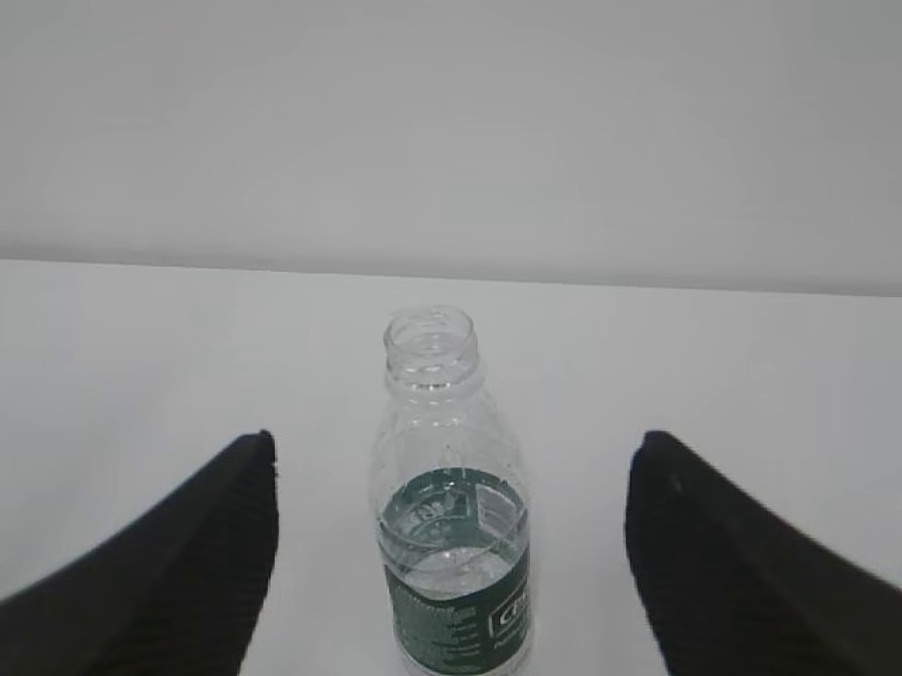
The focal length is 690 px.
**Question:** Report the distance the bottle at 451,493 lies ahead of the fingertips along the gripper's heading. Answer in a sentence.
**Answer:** Measured along the approach axis, the fingertips are short of the bottle at 451,493 by 4 inches.

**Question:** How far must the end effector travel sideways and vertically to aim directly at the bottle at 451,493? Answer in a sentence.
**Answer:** The sideways and vertical offset from the gripper's axis to the bottle at 451,493 is 0 inches right and 3 inches down.

